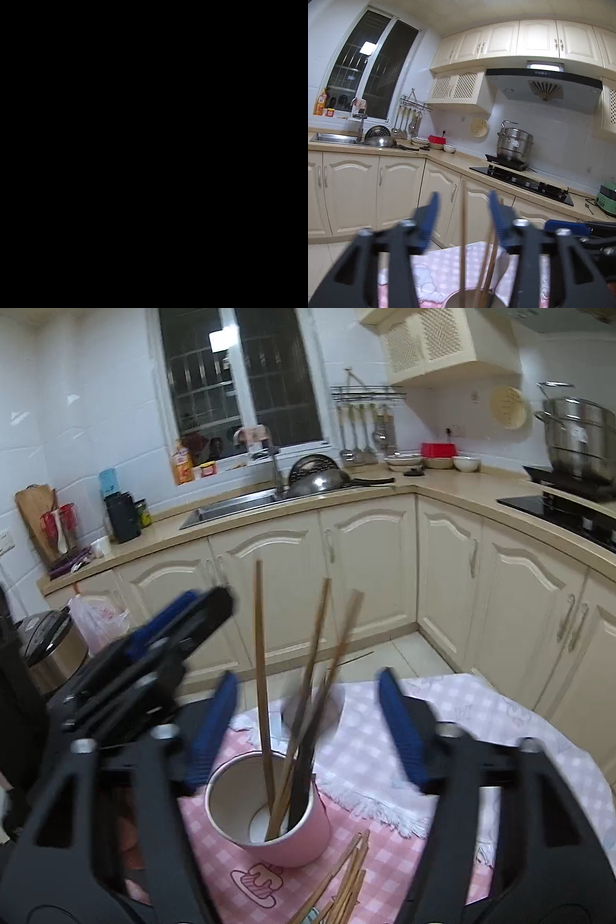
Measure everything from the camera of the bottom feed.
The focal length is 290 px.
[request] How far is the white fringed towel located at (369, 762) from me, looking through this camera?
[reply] About 0.283 metres from the camera.
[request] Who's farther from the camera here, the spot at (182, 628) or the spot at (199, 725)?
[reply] The spot at (182, 628) is the more distant one.
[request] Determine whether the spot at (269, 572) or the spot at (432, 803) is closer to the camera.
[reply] The nearer one is the spot at (432, 803).
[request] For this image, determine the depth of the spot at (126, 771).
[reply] About 0.064 metres from the camera.
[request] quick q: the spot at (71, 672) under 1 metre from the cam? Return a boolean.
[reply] true
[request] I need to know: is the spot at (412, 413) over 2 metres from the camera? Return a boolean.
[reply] false
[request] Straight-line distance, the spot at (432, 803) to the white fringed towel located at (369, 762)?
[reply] It's about 0.085 metres.
